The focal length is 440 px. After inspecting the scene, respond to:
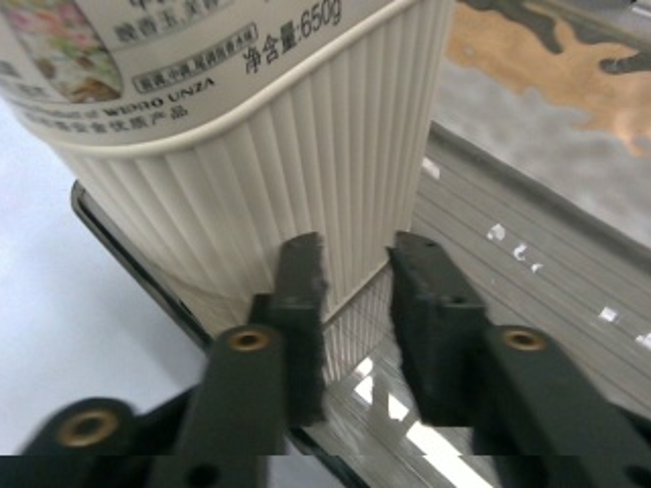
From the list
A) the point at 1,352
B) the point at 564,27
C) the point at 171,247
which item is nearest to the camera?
the point at 171,247

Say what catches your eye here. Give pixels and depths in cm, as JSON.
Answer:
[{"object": "ribbed cream bottle", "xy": [275, 143], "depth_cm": 8.3}, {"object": "tray floor", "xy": [540, 265], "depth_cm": 18.1}]

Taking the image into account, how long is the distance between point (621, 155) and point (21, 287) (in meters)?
0.250

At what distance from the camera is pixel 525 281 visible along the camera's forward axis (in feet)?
0.585

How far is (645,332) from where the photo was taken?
165 millimetres

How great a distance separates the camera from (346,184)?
0.099 meters

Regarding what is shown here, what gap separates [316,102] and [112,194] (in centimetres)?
4.1

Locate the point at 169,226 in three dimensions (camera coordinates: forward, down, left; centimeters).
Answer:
(8.6, -0.3, 3.0)

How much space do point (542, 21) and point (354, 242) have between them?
0.104 meters

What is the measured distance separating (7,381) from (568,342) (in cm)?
21.6

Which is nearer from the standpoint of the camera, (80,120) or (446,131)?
(80,120)

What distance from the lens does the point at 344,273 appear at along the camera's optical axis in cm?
14.5

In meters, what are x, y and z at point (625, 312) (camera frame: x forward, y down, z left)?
(0.170, 0.026, -0.115)

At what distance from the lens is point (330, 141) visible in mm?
96

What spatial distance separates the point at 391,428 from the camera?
154mm

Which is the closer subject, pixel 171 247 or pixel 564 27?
pixel 171 247

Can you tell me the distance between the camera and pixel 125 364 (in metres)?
0.170

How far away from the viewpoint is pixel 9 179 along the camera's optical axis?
0.726 feet
